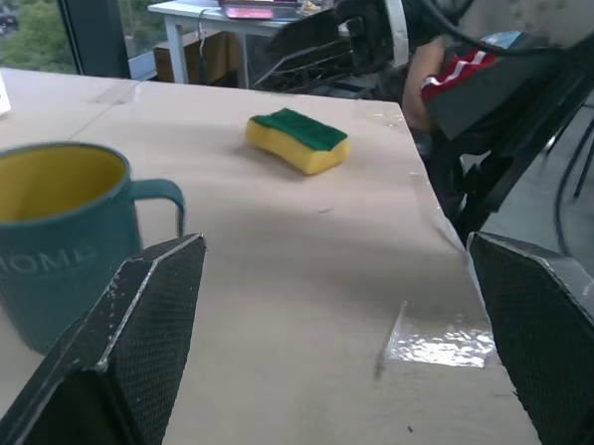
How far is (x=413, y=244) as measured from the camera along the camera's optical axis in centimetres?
31.2

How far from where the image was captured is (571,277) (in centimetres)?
6.9

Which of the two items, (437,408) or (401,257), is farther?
(401,257)

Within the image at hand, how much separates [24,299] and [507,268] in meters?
0.21

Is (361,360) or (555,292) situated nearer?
(555,292)

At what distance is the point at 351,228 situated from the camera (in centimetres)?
32.5

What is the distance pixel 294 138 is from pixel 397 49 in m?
0.15

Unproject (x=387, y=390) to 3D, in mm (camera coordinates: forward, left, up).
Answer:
(208, -48, -90)

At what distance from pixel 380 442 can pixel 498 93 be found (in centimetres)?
83.3

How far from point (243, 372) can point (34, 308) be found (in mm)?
111

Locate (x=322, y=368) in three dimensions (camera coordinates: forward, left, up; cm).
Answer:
(21.7, -1.4, -8.1)

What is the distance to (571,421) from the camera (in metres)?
0.06

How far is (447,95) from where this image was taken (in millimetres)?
856

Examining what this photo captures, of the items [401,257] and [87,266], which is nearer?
[87,266]

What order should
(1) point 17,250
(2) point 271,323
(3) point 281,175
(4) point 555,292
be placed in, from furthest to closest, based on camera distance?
(3) point 281,175, (2) point 271,323, (1) point 17,250, (4) point 555,292

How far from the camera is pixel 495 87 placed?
2.684 ft

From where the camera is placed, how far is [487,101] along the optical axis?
83.1 centimetres

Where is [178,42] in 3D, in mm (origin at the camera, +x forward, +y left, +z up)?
(1203, 363, 555)

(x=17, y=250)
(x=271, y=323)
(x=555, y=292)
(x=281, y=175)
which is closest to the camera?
(x=555, y=292)

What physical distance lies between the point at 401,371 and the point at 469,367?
0.133ft

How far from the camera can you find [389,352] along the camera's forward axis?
22.8 centimetres

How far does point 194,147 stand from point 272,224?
17.0 centimetres

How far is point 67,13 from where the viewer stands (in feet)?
3.74
